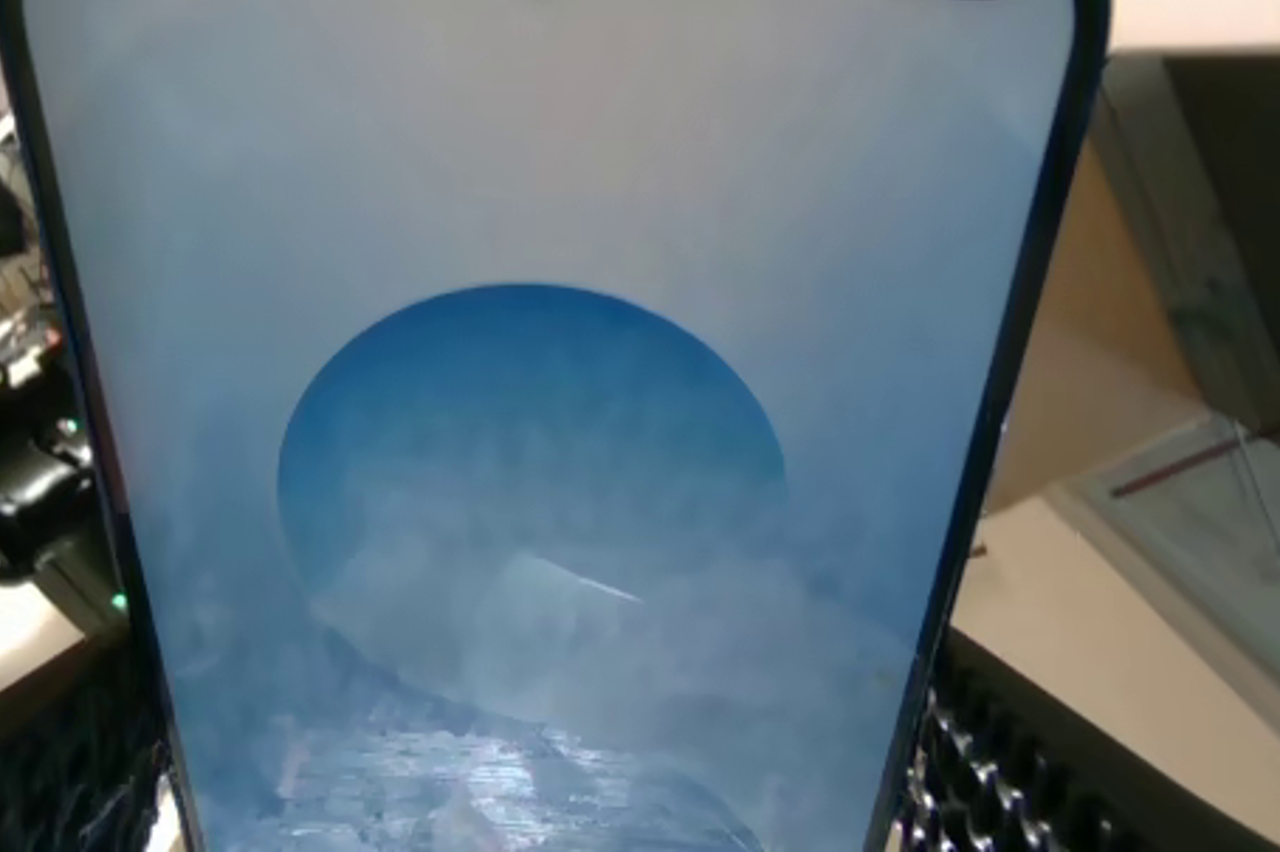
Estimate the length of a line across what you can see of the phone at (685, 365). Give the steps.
Physical span ≈ 7.6 cm
Edge pixels: (78, 359), (1017, 369)
Span in pixels = √((1017 − 78)² + (369 − 359)²) = 939 px
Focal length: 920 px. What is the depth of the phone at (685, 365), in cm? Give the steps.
Depth = focal length × physical span ÷ span in pixels = 920 × 7.6 ÷ 939 = 7.4 cm
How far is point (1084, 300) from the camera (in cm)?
91.9
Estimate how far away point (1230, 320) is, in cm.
92.2
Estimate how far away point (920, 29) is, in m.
0.06
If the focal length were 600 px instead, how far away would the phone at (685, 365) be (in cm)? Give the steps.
Depth = focal length × physical span ÷ span in pixels = 600 × 7.6 ÷ 939 = 4.9 cm
